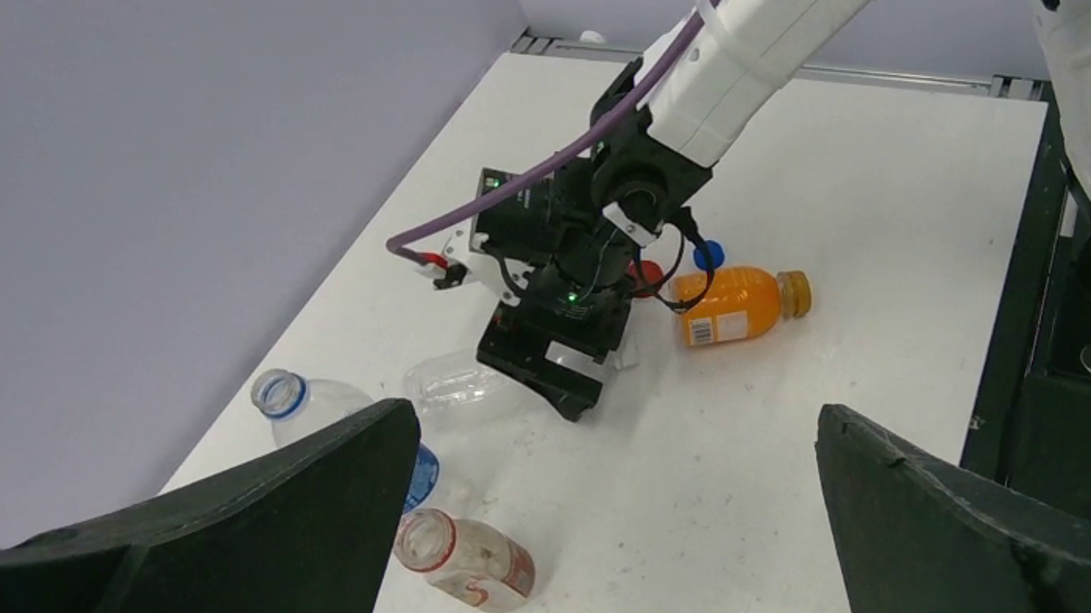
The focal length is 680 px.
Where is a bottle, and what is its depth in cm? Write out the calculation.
Location: (473, 563)
Endpoints: (447, 593), (482, 523)
Span in the image = √((482 − 447)² + (593 − 523)²) = 78 px
True span ≈ 5.5 cm
Depth = focal length × true span / span in the image = 680 × 5.5 / 78 = 47.9 cm
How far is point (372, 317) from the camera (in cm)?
74.3
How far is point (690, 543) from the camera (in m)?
0.530
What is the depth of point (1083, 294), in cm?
55.2
